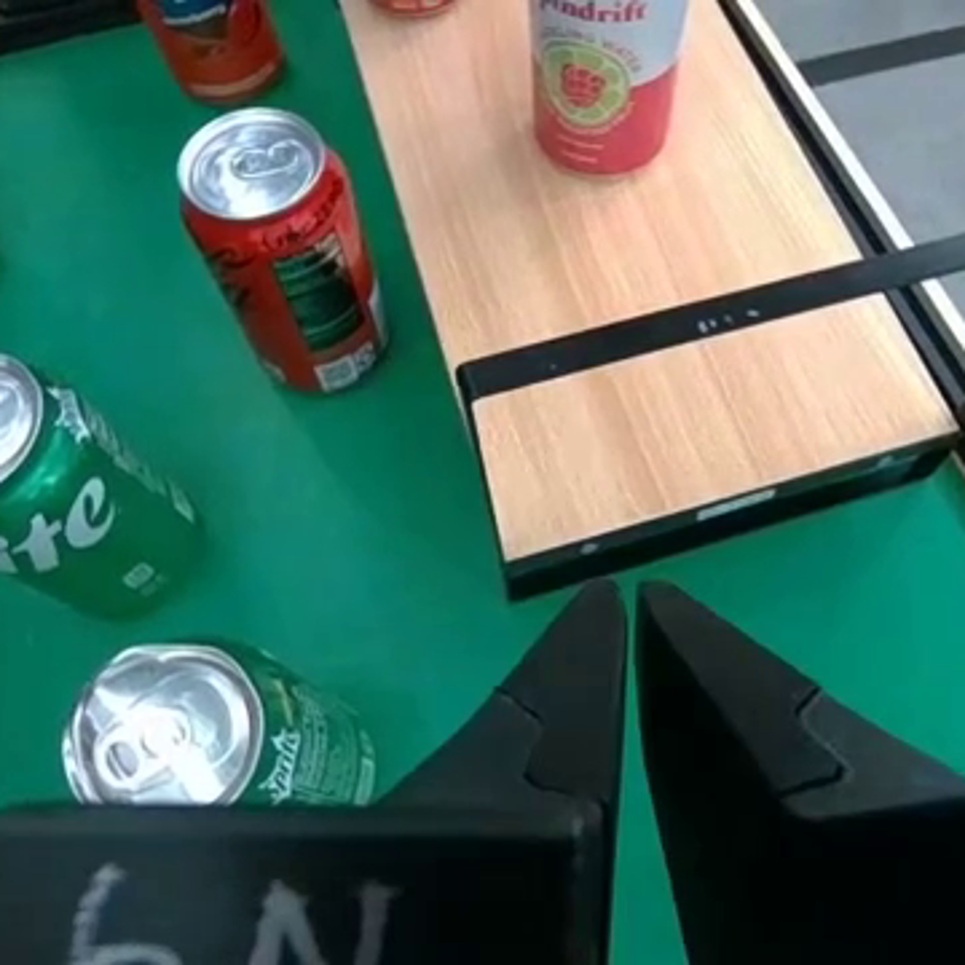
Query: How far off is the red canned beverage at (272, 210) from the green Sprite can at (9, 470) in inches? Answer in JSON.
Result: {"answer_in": 4.9}
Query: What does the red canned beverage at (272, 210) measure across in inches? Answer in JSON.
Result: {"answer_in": 2.4}
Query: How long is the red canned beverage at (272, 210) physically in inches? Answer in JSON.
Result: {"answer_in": 4.8}
